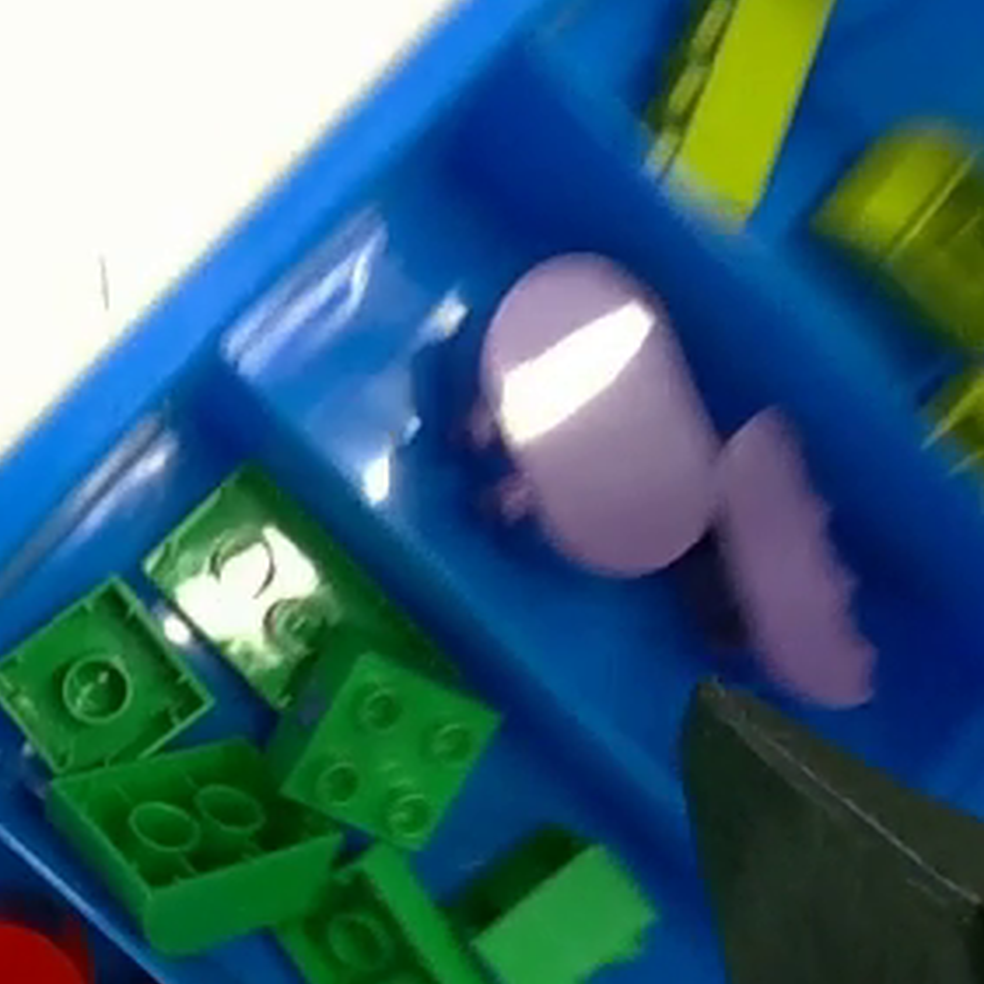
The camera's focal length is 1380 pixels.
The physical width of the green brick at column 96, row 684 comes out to 32 mm.
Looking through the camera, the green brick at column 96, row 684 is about 266 mm away.
